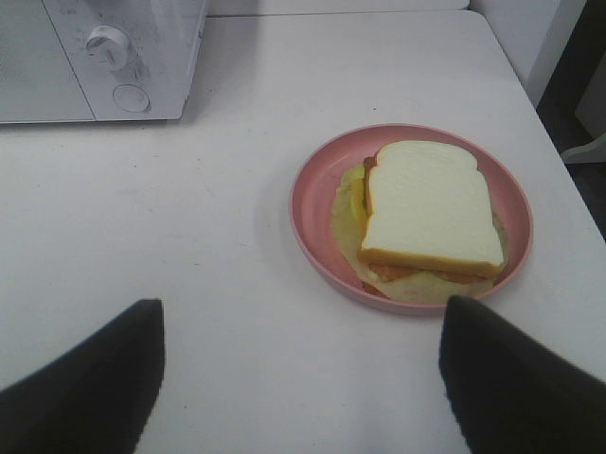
Is the pink plate at [312, 202] located at the right of the gripper, in this picture?
Answer:
Yes
What distance lies between the sandwich at [431, 213] and the tips of the gripper? Roughly is fine. Answer in a sentence.
Answer:
The gap is 28 cm.
if the hand moves 50 cm straight ahead, does it still fall short of the pink plate at [312, 202]
Answer:
No
